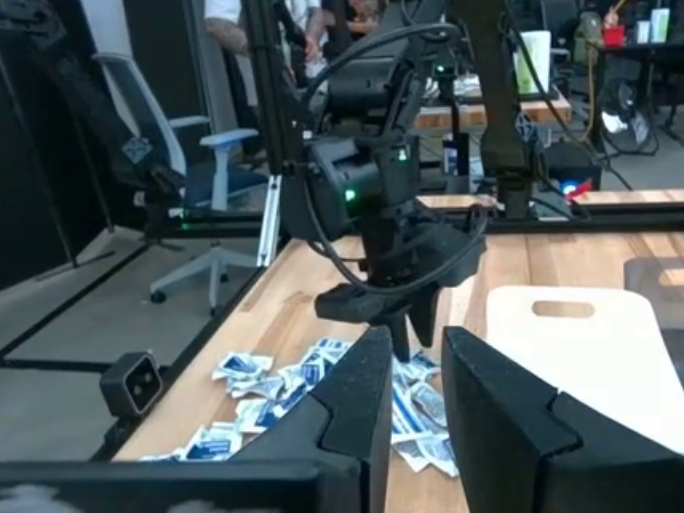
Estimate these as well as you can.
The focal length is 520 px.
Q1. Who is nearer to the camera, the spot at <635, 15> or the spot at <168, 314>?
A1. spot at <168, 314>

Q2. Tell me the distance from the viewpoint to the spot at <157, 267>. I need it in cm. Just the number.
A2. 286

Q3. How far is the spot at <157, 267> away from the spot at <168, 314>, in cm? Just the number.
A3. 57

Q4. Out of the spot at <593, 413> and the spot at <23, 115>, which one is the farther away?
A4. spot at <23, 115>

Q5. Straight-line distance, the spot at <652, 101> to the spot at <593, 413>, in cm? Just the number.
A5. 464

Q6. The spot at <652, 101> or the spot at <676, 195>: which one is farther away from the camera?
A6. spot at <652, 101>

Q7. The spot at <676, 195> and the spot at <635, 15>: distance, in cm? Just the number.
A7. 355

